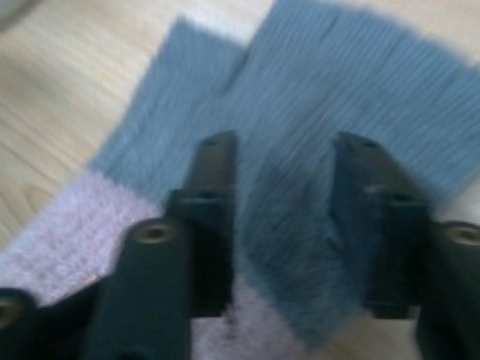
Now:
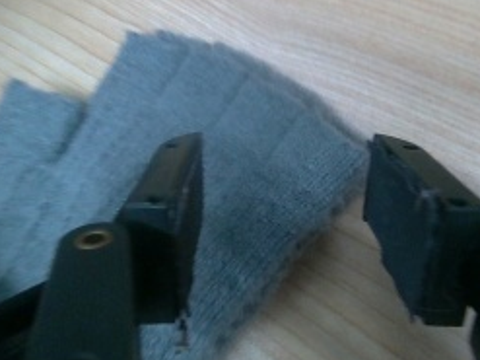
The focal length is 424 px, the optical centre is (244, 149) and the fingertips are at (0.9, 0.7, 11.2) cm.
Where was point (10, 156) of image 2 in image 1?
[179, 88]
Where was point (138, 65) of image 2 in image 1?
[293, 20]
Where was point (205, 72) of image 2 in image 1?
[360, 29]
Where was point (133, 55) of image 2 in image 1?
[284, 12]
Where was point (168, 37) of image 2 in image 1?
[314, 1]
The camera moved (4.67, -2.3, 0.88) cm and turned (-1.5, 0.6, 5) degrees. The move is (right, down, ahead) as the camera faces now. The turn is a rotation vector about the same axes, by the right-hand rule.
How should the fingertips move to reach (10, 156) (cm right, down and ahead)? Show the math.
In image 1: (179, 88)
Lens distortion: small
With the camera's turn undone = (179, 88) rotated by (1.5, -0.6, -5) degrees = (169, 83)
Disparity in x = 169 - 10 = 159 px
Pixels from centre = 169 - 244 = -75 px
Depth = (focal length · move right - pixels from centre · move ahead) / disparity = (424 · 4.67 - (-75) · 0.88) / 159 = (1980.08 - (-66)) / 159 = 2046.08 / 159 = 12.9 cm
Right of the camera = (x - centre x) · depth / focal length = (10 - 244) · 12.9 / 424 = -7.1 cm
Down from the camera = (y - centre y) · depth / focal length = (156 - 149) · 12.9 / 424 = 0.2 cm
Offset = (right, down, depth) - fingertips = (-7.1, 0.2, 12.9) - (0.9, 0.7, 11.2) = (-8.0, -0.5, 1.7) cm
Is that point where the fingertips would close? no
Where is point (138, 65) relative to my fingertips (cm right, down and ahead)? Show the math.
In image 1: (293, 20)
Lens distortion: small
With the camera's turn undone = (293, 20) rotated by (1.5, -0.6, -5) degrees = (277, 4)
Disparity in x = 277 - 138 = 139 px
Pixels from centre = 277 - 244 = 33 px
Depth = (focal length · move right - pixels from centre · move ahead) / disparity = (424 · 4.67 - 33 · 0.88) / 139 = (1980.08 - 29.04) / 139 = 1951.04 / 139 = 14.0 cm
Right of the camera = (x - centre x) · depth / focal length = (138 - 244) · 14.0 / 424 = -3.5 cm
Down from the camera = (y - centre y) · depth / focal length = (65 - 149) · 14.0 / 424 = -2.8 cm
Offset = (right, down, depth) - fingertips = (-3.5, -2.8, 14.0) - (0.9, 0.7, 11.2) = (-4.4, -3.5, 2.8) cm
Is that point where the fingertips would close? no
